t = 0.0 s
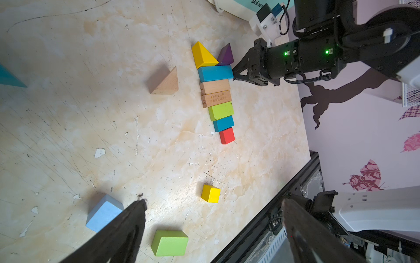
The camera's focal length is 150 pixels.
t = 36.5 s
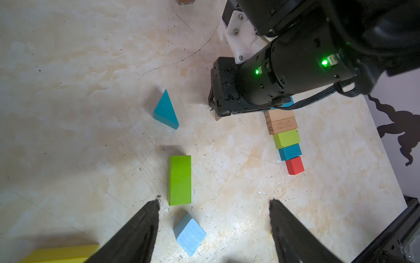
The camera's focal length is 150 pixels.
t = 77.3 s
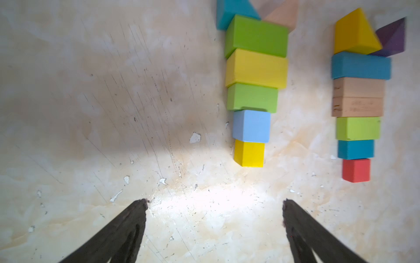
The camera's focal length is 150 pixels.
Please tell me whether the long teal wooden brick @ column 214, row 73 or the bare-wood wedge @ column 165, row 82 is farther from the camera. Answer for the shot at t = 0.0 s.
Probably the long teal wooden brick.
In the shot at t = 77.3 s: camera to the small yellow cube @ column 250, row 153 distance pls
That's 15.2 cm.
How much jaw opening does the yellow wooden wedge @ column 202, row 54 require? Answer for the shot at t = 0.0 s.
The yellow wooden wedge @ column 202, row 54: about 3.5 cm.
